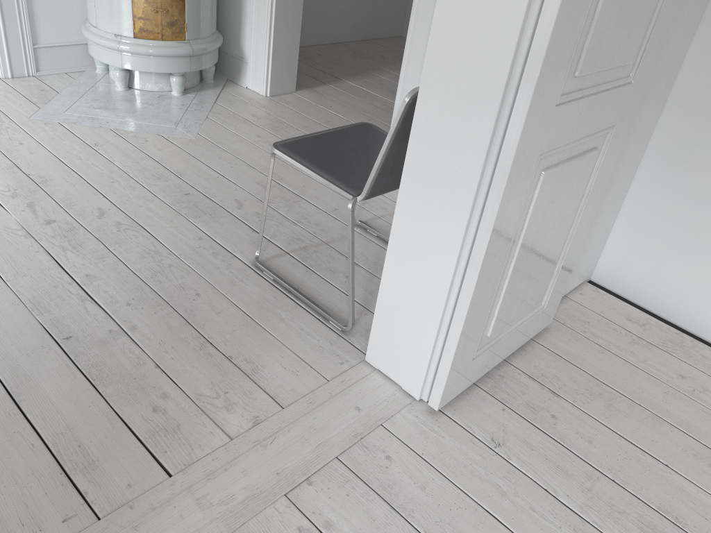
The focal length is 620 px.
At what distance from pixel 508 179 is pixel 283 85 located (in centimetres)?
275

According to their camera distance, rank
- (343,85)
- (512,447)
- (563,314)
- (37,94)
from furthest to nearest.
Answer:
(343,85) → (37,94) → (563,314) → (512,447)

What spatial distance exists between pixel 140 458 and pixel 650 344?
5.62ft

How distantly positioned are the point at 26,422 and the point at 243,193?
138 cm

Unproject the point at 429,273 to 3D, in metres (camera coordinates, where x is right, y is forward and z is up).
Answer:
(0.19, 1.59, -0.02)

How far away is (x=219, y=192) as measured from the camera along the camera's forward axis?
2650mm

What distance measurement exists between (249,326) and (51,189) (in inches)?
45.2

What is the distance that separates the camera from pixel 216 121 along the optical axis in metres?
3.31

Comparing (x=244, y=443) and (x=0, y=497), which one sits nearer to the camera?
(x=0, y=497)

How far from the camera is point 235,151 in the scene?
9.93ft

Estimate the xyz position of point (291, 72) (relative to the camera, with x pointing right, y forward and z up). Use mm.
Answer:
(-396, 3796, 1183)

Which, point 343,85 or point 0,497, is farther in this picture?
point 343,85

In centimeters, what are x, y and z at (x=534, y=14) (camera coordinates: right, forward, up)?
(35, 120, 49)

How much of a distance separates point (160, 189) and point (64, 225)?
448 mm

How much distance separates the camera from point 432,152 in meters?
1.46

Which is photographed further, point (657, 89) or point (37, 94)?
point (37, 94)

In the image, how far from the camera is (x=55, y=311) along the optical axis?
6.14 feet

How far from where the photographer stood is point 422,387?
5.74 ft

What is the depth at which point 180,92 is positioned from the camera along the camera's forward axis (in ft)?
11.6

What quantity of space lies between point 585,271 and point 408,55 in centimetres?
131

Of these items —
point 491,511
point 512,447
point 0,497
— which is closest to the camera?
point 0,497

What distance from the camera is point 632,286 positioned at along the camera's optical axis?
7.90 feet

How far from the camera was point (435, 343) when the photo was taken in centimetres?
166
